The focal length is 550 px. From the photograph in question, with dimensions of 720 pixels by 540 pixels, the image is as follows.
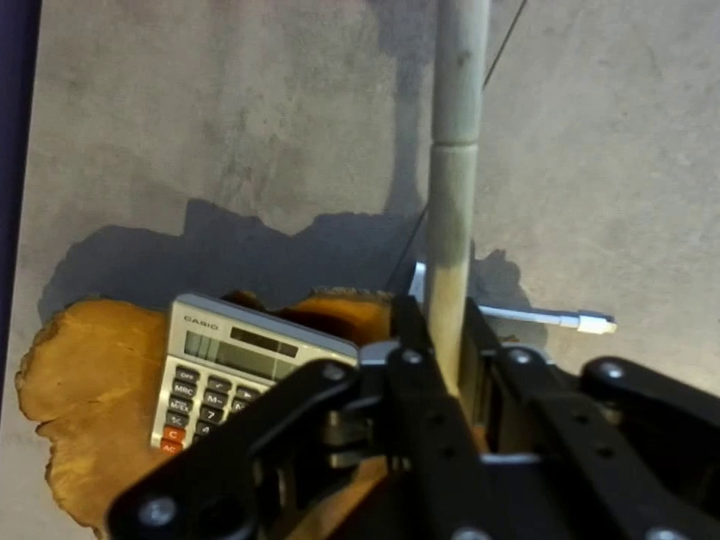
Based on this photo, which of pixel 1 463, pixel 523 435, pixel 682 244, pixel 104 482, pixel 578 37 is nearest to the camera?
pixel 523 435

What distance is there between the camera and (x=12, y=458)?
0.418 m

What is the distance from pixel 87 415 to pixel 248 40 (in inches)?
9.72

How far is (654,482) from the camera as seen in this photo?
0.265 feet

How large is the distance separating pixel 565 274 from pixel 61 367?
0.964ft

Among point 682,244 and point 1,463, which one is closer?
point 682,244

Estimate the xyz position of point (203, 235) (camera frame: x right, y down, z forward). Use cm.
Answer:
(-9.1, -2.0, 31.7)

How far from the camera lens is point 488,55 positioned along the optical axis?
0.264 m

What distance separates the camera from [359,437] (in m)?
0.122

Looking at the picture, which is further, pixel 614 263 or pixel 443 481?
pixel 614 263

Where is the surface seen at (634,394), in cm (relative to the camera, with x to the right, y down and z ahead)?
(5.5, 2.5, 11.4)

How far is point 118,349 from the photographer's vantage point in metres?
0.327

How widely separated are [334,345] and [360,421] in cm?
15.7

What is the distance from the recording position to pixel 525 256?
0.300 m

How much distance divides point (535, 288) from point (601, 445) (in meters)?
0.223

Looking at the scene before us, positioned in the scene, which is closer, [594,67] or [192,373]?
[594,67]

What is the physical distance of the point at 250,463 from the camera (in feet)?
0.301

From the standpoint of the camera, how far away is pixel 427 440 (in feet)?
0.303

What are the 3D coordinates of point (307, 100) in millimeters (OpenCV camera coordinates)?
(-27, -86, 280)

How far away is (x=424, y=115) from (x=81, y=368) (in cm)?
24.7

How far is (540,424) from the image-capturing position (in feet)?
0.325

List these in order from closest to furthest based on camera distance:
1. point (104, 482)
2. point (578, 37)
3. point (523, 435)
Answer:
point (523, 435)
point (578, 37)
point (104, 482)

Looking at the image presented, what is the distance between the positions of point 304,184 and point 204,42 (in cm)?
8.7
